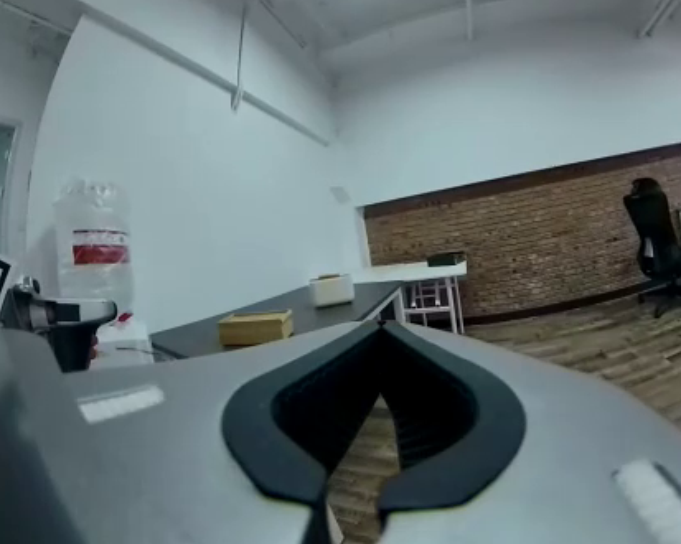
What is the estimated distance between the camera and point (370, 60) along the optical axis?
202.4 centimetres

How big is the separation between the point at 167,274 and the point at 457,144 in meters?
2.26

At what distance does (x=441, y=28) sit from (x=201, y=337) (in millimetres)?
2909

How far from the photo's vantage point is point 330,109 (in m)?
2.26

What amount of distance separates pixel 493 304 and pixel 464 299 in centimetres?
27.6

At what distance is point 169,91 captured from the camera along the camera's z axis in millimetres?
962

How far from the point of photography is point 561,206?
1599 mm

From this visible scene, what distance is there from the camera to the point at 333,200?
2343mm

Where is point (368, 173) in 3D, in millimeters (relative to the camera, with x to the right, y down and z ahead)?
(255, -941, 2288)

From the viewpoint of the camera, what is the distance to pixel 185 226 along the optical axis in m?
1.14

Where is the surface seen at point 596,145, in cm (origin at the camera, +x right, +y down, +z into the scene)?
(213.9, -93.8, 125.6)

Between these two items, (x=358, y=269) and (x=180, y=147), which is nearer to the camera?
(x=180, y=147)

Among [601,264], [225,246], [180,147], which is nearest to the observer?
[180,147]

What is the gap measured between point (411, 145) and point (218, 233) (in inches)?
69.63

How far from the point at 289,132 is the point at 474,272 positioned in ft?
6.56

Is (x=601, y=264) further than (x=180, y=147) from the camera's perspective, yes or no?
Yes

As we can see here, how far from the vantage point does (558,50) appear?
1150 mm

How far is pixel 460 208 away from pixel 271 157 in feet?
5.41

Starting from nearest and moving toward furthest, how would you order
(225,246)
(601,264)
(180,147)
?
(180,147), (225,246), (601,264)

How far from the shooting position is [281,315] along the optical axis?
864mm

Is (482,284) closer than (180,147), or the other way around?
(180,147)

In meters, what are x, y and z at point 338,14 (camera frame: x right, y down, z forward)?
(-0.130, -2.265, 1.520)

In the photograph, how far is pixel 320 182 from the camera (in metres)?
2.17
